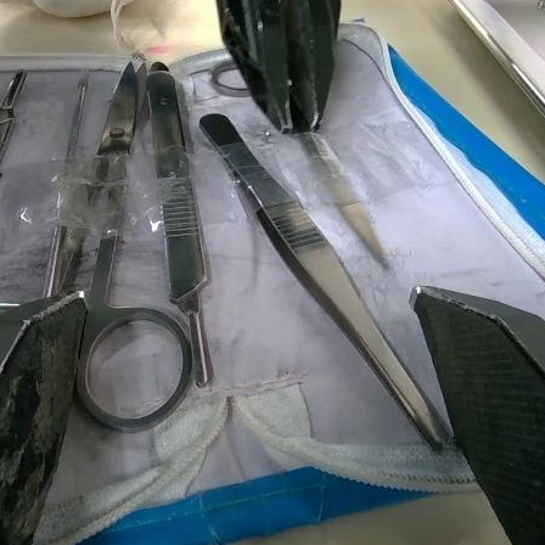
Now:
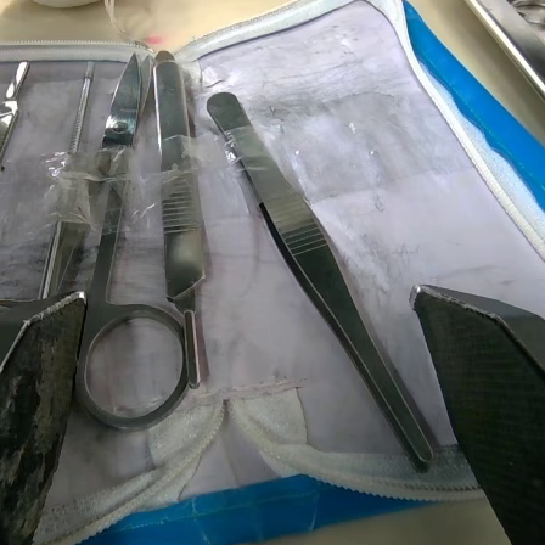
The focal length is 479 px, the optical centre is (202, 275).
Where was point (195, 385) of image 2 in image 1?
[202, 383]
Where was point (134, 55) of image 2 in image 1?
[130, 64]
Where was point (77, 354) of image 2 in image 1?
[78, 355]
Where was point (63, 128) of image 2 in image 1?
[61, 136]
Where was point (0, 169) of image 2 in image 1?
out of view
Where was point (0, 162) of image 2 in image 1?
out of view
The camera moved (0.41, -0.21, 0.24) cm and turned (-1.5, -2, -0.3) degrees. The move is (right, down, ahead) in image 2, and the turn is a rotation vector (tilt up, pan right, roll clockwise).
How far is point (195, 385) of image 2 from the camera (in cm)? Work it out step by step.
In image 1: (202, 383)
Lens distortion: small
Without the rotation = (202, 383) rotated by (1.5, 2, 0.3) degrees = (218, 370)
Parallax in x = 218 − 195 = 23 px
Pixels from centre = 218 − 202 = 16 px
Depth = (focal length × move right − pixels from centre × move ahead) / parallax = (479 × 0.41 − 16 × 0.24) / 23 = (196.39 − 3.84) / 23 = 192.55 / 23 = 8.4 cm
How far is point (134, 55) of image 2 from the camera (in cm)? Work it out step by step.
In image 1: (130, 64)
Lens distortion: small
Without the rotation = (130, 64) rotated by (1.5, 2, 0.3) degrees = (147, 50)
Parallax in x = 147 − 134 = 13 px
Pixels from centre = 147 − 202 = -55 px
Depth = (focal length × move right − pixels from centre × move ahead) / parallax = (479 × 0.41 − (-55) × 0.24) / 13 = (196.39 − (-13.2)) / 13 = 209.59 / 13 = 16.1 cm
